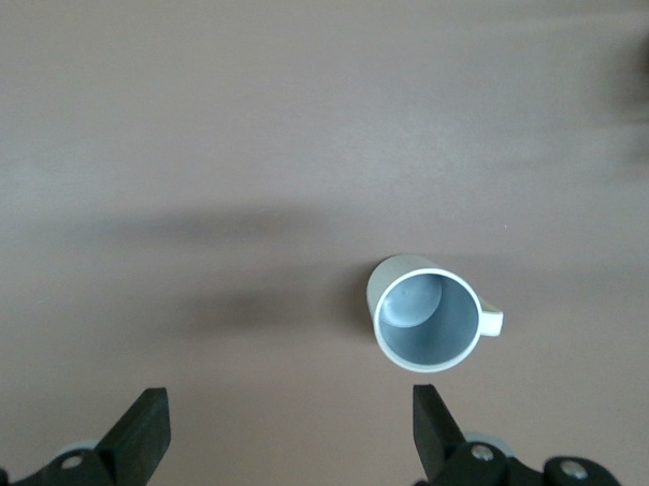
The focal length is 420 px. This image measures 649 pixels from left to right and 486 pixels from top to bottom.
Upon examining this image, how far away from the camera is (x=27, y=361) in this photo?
416 mm

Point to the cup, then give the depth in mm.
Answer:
[424, 315], 400 mm

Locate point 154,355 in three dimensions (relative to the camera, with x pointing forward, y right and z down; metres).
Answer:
(0.415, -0.171, 0.114)

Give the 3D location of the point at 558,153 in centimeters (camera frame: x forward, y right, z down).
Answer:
(38.6, 21.8, -8.3)

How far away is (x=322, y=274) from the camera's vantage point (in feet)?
1.323

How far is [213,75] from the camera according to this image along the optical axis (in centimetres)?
37.6

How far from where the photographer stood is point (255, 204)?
393mm

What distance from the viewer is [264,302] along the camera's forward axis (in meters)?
0.407

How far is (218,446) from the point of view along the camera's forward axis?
0.430 metres

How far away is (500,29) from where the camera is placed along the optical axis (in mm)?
370

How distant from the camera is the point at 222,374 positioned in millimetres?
418

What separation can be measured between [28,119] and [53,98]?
0.032 meters

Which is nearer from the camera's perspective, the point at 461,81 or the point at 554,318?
the point at 461,81

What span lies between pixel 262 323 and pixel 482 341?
0.219 m

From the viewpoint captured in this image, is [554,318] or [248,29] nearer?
[248,29]

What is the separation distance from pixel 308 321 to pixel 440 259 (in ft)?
0.462

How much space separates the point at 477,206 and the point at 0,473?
1.248 feet
